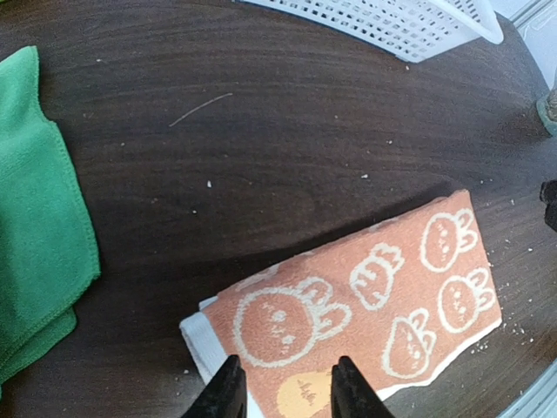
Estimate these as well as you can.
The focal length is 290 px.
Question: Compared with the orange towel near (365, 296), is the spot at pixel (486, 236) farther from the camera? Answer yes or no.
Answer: yes

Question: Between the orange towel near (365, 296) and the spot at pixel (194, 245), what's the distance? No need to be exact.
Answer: 5 inches or so.

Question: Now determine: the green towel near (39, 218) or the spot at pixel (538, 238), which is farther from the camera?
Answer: The spot at pixel (538, 238) lies farther out.

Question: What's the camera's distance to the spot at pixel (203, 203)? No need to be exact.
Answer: Around 8 inches.

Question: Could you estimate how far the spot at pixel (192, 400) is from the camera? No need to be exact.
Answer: Maybe 6 inches.

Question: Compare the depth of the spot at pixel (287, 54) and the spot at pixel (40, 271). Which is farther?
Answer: The spot at pixel (287, 54), I'd say.

